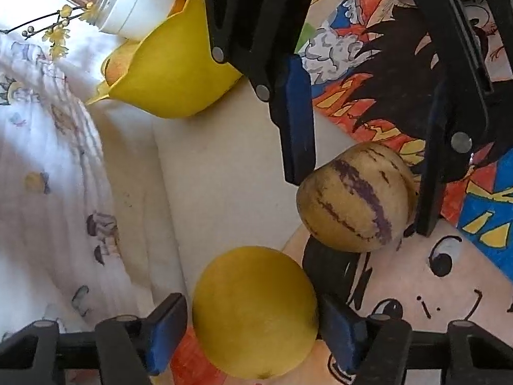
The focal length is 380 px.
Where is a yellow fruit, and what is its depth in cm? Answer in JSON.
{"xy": [256, 312], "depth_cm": 13.9}
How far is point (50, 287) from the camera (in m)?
0.13
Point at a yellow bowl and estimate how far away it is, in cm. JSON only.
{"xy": [172, 75], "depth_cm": 29.8}
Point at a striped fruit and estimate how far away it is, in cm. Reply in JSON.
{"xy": [355, 198], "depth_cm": 13.5}
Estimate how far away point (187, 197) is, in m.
0.31
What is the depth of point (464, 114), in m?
0.10
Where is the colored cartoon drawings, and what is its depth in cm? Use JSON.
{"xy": [503, 213], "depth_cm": 12.3}
